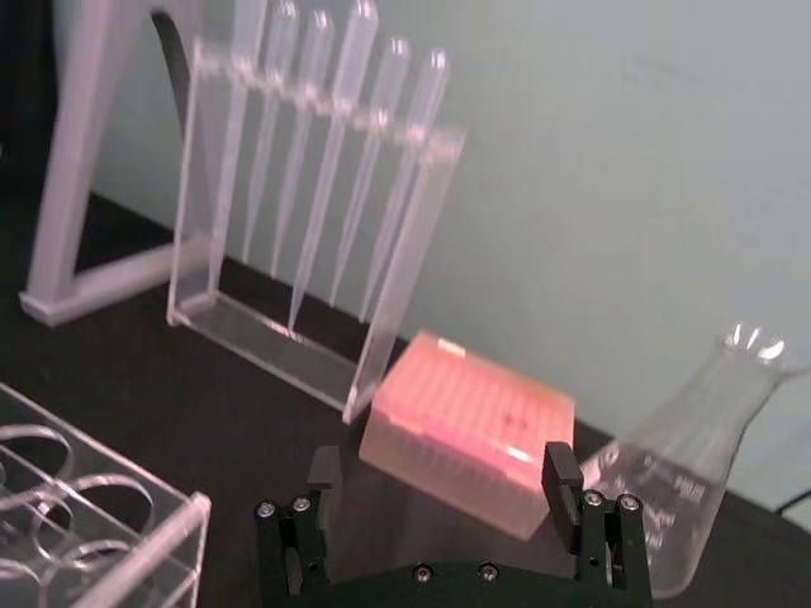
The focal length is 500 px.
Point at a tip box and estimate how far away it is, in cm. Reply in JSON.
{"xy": [469, 419], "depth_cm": 28.5}
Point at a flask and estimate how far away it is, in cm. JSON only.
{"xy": [691, 481], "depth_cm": 25.4}
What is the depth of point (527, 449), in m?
0.28
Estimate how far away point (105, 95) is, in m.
0.29
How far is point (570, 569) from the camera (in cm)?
28.1
